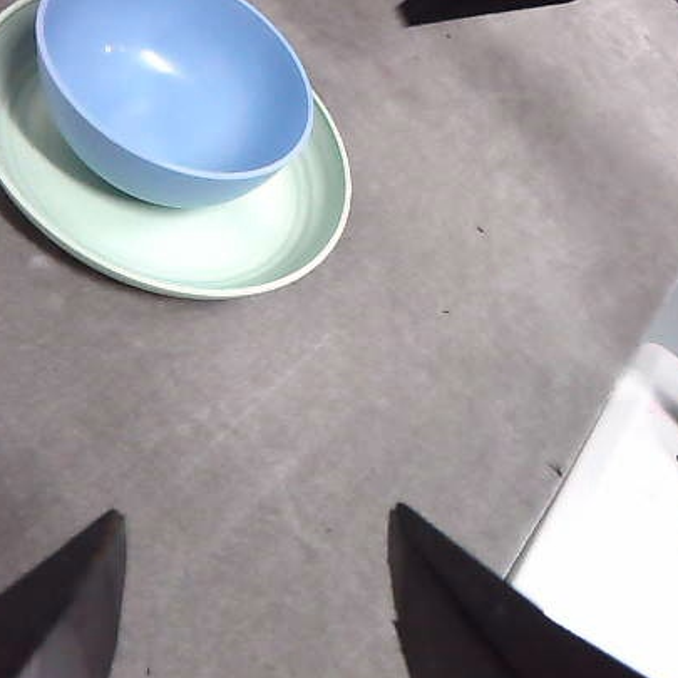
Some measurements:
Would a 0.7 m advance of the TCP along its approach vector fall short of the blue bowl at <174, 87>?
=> No.
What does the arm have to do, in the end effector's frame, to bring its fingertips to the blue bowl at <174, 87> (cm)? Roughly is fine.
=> It's 5 cm left, 6 cm up and 34 cm forward in the gripper's frame.
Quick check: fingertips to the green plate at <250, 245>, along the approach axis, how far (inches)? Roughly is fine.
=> Roughly 11 in ahead of the tips.
